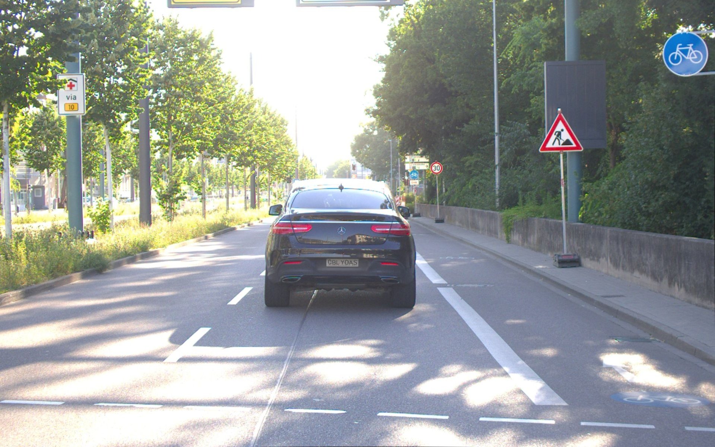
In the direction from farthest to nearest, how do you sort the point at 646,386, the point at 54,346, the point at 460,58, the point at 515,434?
the point at 460,58 → the point at 54,346 → the point at 646,386 → the point at 515,434

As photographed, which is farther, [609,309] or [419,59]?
[419,59]

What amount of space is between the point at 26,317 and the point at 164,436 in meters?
8.25

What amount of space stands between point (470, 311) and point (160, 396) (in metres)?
7.91

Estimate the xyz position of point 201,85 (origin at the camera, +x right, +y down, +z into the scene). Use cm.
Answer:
(-518, -447, 4296)

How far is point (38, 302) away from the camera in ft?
58.5

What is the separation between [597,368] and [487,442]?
3728mm

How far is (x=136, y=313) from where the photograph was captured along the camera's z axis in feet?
54.6

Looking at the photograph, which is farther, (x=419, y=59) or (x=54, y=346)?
(x=419, y=59)

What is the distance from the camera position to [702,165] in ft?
74.0

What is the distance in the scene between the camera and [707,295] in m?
16.0

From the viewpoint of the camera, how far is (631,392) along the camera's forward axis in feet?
34.4

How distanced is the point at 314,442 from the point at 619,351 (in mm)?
5836

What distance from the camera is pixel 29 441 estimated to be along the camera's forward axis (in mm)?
8014

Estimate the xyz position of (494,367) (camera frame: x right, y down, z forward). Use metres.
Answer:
(1.29, 1.37, 11.81)

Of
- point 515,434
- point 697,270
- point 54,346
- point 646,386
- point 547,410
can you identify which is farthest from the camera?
point 697,270

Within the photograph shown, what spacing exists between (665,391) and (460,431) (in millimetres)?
2732

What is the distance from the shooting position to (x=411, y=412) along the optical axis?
9215 mm

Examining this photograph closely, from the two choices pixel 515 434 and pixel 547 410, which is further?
pixel 547 410

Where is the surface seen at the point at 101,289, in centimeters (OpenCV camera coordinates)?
(-403, 111, 2028)

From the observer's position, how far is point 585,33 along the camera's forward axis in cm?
2801

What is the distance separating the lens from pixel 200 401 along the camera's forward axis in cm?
968

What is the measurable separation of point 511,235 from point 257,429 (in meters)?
29.4
